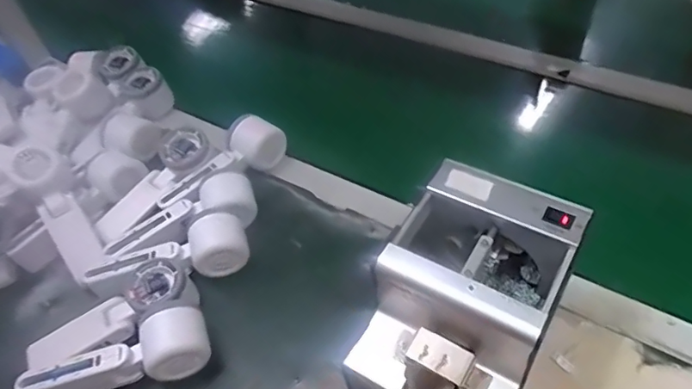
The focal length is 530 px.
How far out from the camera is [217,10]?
127.7 centimetres

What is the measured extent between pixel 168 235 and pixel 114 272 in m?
0.06

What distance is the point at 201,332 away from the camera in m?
0.48

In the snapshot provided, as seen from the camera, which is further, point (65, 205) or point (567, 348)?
point (65, 205)

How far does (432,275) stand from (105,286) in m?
0.34

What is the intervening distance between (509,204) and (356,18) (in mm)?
699

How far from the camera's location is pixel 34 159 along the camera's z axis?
0.55m

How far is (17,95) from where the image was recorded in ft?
2.29

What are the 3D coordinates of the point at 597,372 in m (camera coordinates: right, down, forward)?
(0.219, 0.155, 0.458)

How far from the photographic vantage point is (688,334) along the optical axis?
465mm

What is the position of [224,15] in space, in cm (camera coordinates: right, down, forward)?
(-30.1, -44.1, 130.0)

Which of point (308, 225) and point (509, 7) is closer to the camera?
point (308, 225)

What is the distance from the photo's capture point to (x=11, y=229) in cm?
55.9

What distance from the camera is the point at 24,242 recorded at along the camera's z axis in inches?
21.97

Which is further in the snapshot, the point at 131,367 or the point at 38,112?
the point at 38,112

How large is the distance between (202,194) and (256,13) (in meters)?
0.89

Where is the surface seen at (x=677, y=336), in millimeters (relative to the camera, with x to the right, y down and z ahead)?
(295, 126, 467)

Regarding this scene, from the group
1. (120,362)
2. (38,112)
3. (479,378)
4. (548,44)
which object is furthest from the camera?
(548,44)

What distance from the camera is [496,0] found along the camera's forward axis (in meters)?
0.99

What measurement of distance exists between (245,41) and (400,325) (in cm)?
117.6

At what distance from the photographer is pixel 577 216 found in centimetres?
38.8

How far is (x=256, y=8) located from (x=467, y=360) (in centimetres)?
116.1

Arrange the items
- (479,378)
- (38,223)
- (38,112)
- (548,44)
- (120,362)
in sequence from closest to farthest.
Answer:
(479,378)
(120,362)
(38,223)
(38,112)
(548,44)
